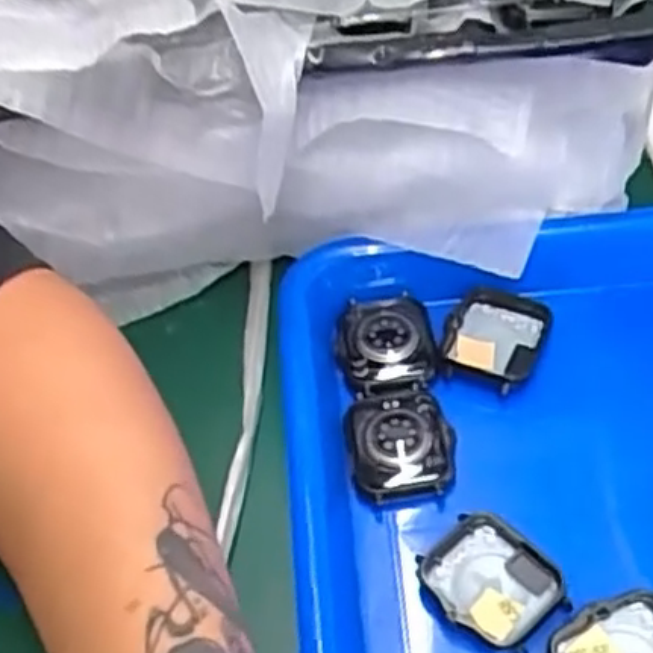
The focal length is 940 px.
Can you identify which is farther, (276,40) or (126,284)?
(126,284)

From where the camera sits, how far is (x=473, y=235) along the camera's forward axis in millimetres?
390

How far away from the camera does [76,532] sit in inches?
9.01

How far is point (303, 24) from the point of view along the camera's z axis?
32.2cm

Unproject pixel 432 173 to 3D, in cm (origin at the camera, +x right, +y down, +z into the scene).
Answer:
(4.2, -5.7, 37.3)

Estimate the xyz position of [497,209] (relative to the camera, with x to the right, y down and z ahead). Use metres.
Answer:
(0.069, -0.045, 0.384)

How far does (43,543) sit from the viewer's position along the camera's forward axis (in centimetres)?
24.4

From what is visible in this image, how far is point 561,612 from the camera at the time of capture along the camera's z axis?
0.30 meters

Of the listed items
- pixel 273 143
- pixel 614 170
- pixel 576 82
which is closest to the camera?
pixel 273 143

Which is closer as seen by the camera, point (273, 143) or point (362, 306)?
point (273, 143)

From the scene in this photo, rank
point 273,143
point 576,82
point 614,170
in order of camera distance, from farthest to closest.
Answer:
point 614,170 → point 576,82 → point 273,143

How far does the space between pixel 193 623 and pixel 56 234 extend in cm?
21.6

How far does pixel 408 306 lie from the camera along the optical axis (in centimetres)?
38.7

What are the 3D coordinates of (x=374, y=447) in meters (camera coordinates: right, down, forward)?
(0.018, 0.045, 0.342)

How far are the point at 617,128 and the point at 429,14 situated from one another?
0.10 m

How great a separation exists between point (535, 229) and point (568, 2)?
0.09m

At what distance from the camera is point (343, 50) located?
0.33 m

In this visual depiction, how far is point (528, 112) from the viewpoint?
353mm

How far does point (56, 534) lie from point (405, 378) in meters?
0.17

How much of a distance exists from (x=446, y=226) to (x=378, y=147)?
0.04m

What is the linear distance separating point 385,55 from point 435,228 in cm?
8.3

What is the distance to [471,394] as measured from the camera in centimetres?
36.9

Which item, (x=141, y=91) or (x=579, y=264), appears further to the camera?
(x=579, y=264)
